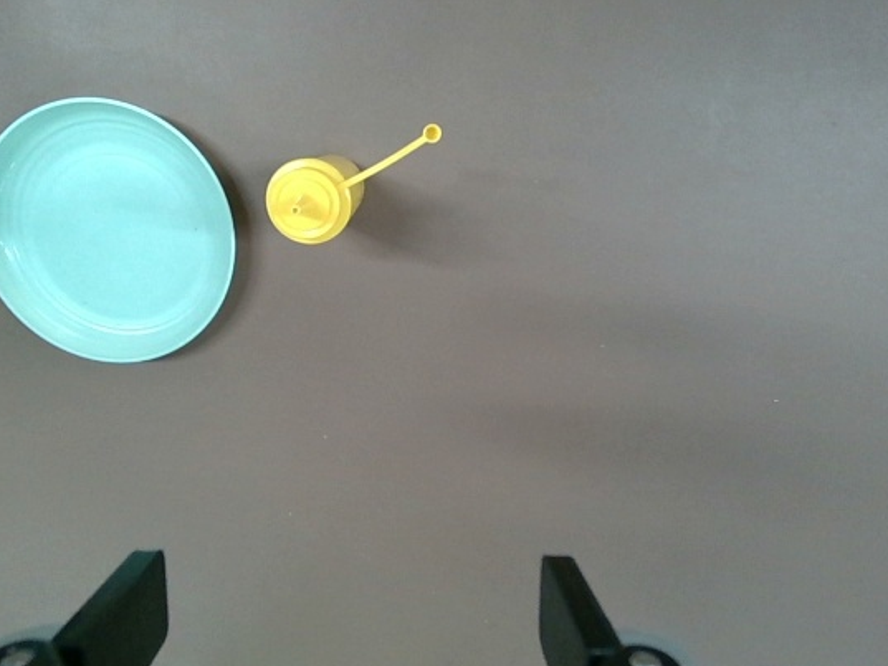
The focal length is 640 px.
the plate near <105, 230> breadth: 198 mm
